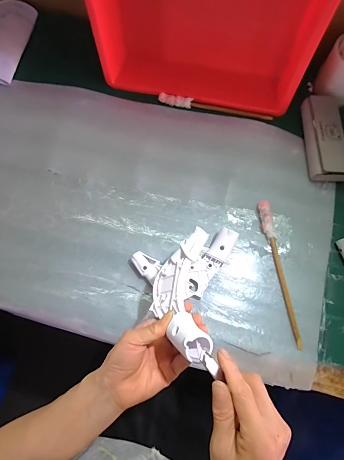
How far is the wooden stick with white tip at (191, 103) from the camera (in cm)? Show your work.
Edges: (158, 97), (272, 120)
Actual size ≈ 22.0 cm
Size in the image = √((272 - 158)² + (120 - 97)²) = 116 px
Focal length ≈ 300 px
Distance = focal length × actual size / size in the image = 300 × 22.0 / 116 = 56.9 cm
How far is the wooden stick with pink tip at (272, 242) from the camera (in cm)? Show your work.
Edges: (263, 200), (299, 349)
Actual size ≈ 23.8 cm
Size in the image = √((299 - 263)² + (349 - 200)²) = 153 px
Distance = focal length × actual size / size in the image = 300 × 23.8 / 153 = 46.7 cm
